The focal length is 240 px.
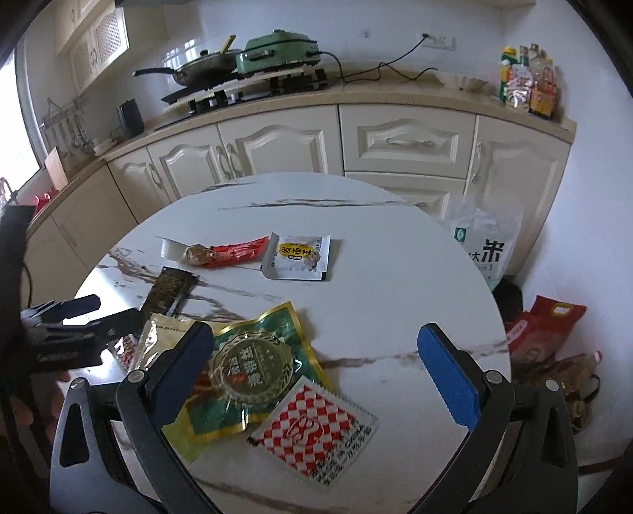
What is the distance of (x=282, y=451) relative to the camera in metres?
0.123

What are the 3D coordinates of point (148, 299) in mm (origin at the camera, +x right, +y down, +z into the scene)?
(-185, 51, 226)

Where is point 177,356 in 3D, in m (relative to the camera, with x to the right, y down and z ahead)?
(-0.051, 0.039, 0.076)

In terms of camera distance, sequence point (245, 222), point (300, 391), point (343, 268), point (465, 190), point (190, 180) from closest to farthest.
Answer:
point (300, 391) < point (343, 268) < point (245, 222) < point (465, 190) < point (190, 180)

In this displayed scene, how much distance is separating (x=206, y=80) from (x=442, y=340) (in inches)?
43.07

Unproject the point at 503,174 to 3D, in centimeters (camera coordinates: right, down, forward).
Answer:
(60.4, -25.3, 58.2)

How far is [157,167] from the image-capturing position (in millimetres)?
865

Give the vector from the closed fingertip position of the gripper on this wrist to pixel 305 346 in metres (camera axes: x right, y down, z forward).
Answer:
(-0.008, 0.034, 0.049)

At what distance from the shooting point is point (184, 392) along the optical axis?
0.074 m

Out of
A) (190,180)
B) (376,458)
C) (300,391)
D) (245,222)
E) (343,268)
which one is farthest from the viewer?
(190,180)

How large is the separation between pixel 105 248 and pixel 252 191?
1.180 m

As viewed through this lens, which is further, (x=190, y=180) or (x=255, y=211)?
(x=190, y=180)

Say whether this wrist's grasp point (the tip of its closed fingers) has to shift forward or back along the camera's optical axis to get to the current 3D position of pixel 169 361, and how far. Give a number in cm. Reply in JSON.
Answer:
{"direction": "back", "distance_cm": 5.7}

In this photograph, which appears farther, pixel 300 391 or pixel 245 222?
pixel 245 222

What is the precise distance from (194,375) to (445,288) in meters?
0.207

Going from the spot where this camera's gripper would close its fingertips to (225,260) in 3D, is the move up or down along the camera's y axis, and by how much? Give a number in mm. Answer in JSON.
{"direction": "up", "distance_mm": 29}

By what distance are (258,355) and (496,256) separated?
0.869 metres

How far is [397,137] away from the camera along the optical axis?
0.621m

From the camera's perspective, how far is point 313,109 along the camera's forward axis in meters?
0.616

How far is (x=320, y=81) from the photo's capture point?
2.547 ft

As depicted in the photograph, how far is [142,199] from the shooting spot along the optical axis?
1.032 metres

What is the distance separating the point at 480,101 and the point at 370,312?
0.750 m

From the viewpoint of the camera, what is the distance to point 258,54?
570mm

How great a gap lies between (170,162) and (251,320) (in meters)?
0.943

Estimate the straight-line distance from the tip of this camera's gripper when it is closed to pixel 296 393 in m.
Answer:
0.067

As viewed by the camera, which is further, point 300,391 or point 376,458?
point 300,391

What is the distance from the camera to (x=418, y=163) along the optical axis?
65.9cm
